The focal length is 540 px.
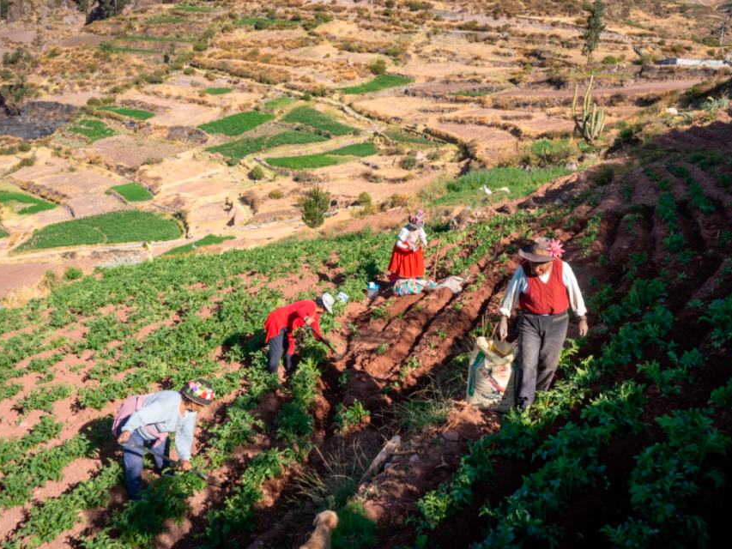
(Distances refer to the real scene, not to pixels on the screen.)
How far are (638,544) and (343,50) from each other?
2699 inches

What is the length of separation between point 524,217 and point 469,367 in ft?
25.7

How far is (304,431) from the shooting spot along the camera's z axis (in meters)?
6.90

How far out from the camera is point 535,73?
5152cm

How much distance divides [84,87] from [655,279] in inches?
2725

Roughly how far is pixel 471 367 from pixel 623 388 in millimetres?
1436

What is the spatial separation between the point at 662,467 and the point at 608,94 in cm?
3936

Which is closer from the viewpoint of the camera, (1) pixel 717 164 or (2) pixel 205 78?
(1) pixel 717 164

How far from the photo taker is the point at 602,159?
62.5 feet

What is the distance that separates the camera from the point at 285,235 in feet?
84.0

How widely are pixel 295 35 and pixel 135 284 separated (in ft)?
219

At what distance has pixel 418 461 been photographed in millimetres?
5358

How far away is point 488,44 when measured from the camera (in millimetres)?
63773

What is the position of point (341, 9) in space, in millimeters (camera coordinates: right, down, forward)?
(-3605, -38781, 79528)

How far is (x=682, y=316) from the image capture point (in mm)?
6156

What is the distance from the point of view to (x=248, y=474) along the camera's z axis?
6134 mm

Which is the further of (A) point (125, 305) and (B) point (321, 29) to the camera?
(B) point (321, 29)

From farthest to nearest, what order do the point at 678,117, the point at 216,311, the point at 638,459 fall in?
the point at 678,117 → the point at 216,311 → the point at 638,459

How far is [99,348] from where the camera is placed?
901cm

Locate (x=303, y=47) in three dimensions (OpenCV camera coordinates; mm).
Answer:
(-7646, -27797, 66797)

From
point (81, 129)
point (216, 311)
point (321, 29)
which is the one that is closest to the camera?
point (216, 311)

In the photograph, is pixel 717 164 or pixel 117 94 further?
pixel 117 94

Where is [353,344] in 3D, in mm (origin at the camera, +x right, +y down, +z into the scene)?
(-188, 1114, 8678)
